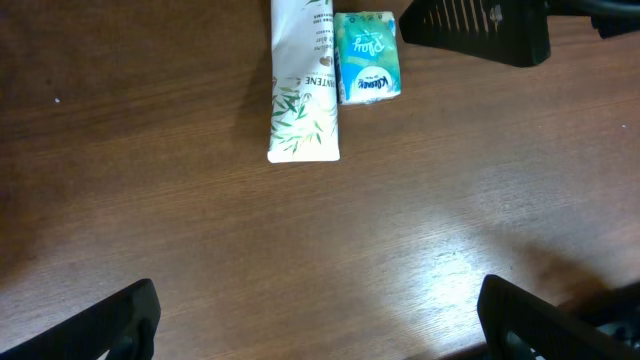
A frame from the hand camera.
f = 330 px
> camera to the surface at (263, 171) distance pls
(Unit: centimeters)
approximately 30.1 cm
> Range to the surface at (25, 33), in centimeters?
approximately 25.1 cm
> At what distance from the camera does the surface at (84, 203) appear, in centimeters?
approximately 27.1 cm
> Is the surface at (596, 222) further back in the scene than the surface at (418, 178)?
yep
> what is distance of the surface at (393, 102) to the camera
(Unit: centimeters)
approximately 32.2 cm
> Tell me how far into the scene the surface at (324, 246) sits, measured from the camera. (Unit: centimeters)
approximately 32.2 cm
